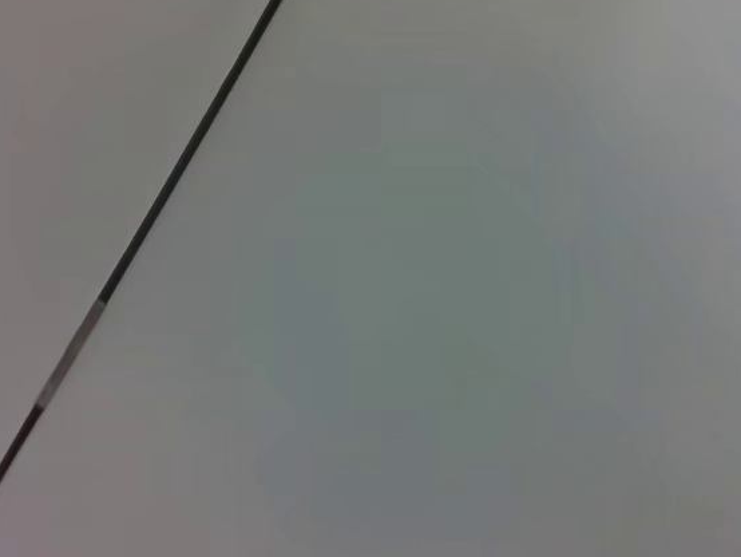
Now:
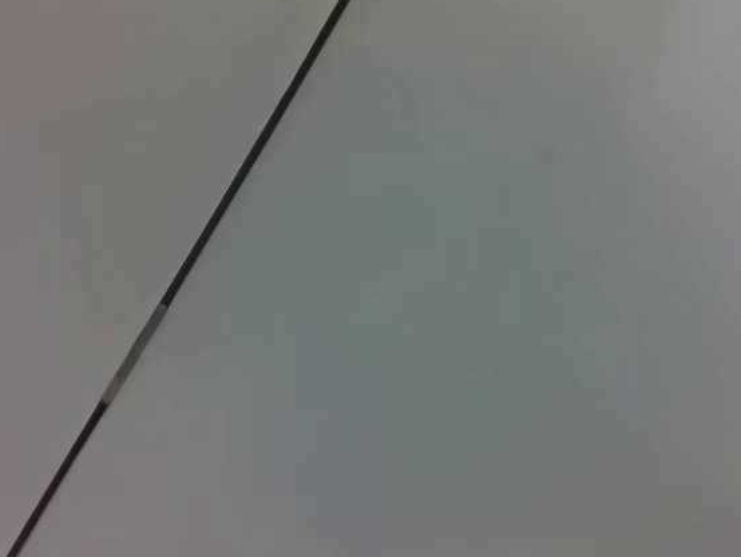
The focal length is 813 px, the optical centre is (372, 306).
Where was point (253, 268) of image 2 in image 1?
[195, 262]
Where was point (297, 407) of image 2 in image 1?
[244, 405]
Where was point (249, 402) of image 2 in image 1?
[194, 401]
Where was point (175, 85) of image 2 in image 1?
[108, 71]
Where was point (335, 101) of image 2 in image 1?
[277, 88]
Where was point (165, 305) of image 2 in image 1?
[102, 302]
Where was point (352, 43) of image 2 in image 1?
[294, 28]
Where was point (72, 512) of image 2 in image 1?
[9, 519]
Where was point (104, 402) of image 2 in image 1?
[40, 406]
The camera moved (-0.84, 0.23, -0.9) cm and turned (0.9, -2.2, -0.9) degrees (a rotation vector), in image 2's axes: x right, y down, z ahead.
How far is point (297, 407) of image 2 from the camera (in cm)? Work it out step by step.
Same point in image 1: (244, 405)
Lens distortion: small
Without the rotation = (244, 405) rotated by (-0.9, 2.2, 0.9) degrees = (274, 416)
Parallax in x = 274 - 297 = -23 px
Pixels from centre = 274 - 372 = -98 px
Depth = (focal length * move right - pixels from centre * move ahead) / parallax = (813 * (-0.84) - (-98) * (-0.9)) / (-23) = (-682.92 - 88.2) / (-23) = -771.12 / (-23) = 33.5 cm
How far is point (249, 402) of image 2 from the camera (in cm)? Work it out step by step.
Same point in image 1: (194, 401)
Lens distortion: small
Without the rotation = (194, 401) rotated by (-0.9, 2.2, 0.9) degrees = (225, 411)
Parallax in x = 225 - 249 = -24 px
Pixels from centre = 225 - 372 = -147 px
Depth = (focal length * move right - pixels from centre * move ahead) / parallax = (813 * (-0.84) - (-147) * (-0.9)) / (-24) = (-682.92 - 132.3) / (-24) = -815.22 / (-24) = 34.0 cm
